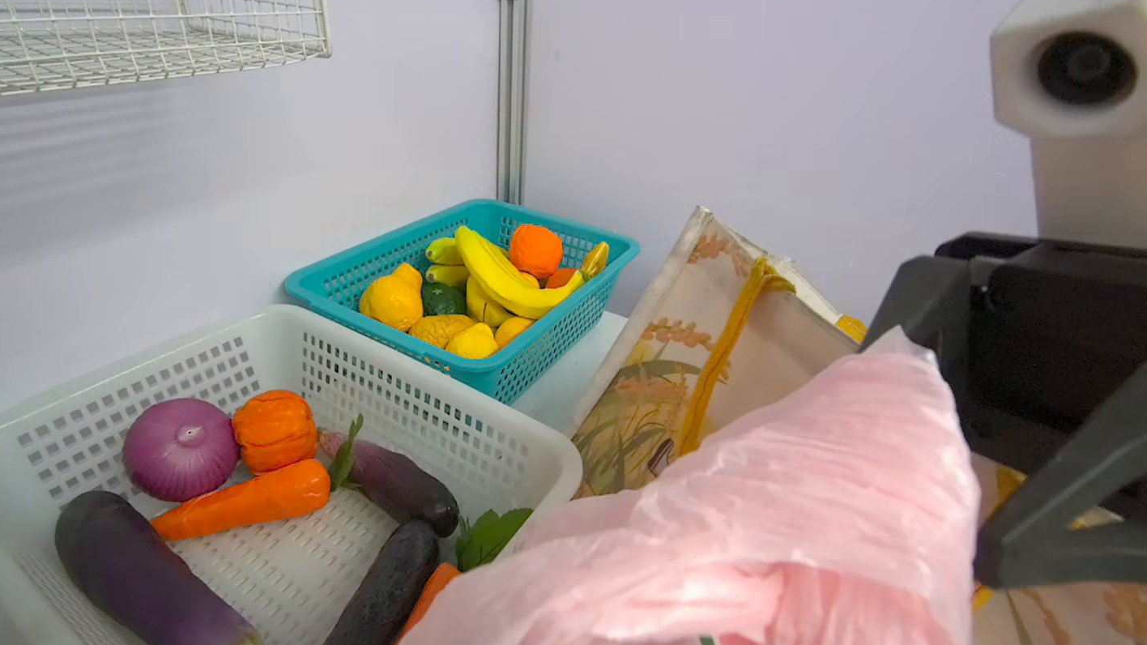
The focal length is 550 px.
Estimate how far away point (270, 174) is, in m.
0.51
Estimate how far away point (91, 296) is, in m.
0.41
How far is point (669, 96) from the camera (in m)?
0.67
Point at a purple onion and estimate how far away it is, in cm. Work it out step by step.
Location: (178, 450)
Endpoints: (162, 403), (197, 495)
Apparent size = √((197 - 162)² + (495 - 403)²) = 98 px
True size ≈ 7.0 cm
Depth = focal length · true size / apparent size = 550 · 7.0 / 98 = 39.3 cm
